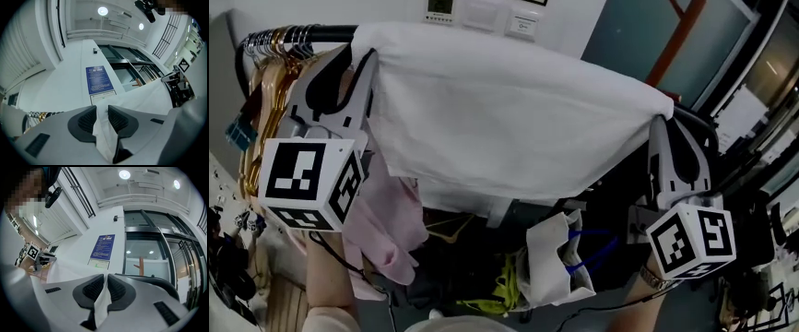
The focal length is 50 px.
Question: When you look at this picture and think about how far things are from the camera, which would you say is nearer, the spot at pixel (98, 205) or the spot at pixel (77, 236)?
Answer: spot at pixel (77, 236)

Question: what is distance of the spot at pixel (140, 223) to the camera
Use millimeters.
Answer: 1443

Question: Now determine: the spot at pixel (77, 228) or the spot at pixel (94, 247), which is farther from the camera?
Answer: spot at pixel (77, 228)

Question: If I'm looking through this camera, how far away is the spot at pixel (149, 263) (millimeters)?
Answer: 688

